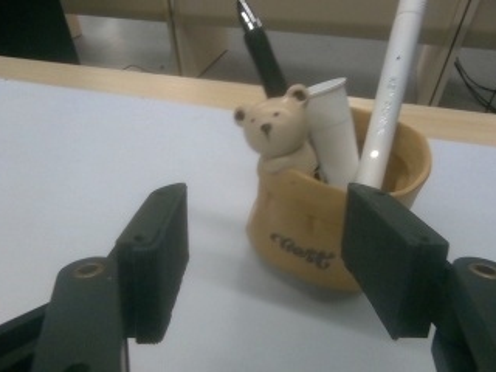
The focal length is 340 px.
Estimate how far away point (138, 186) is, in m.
0.262
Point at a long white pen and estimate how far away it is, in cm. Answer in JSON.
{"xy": [391, 86], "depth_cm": 16.5}
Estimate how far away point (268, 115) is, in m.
0.137
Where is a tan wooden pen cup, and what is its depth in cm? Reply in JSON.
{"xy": [330, 225], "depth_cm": 15.1}
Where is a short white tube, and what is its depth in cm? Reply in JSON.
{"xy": [334, 127], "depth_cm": 16.3}
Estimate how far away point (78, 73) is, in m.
0.468
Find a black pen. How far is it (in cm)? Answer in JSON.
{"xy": [262, 53], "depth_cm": 16.1}
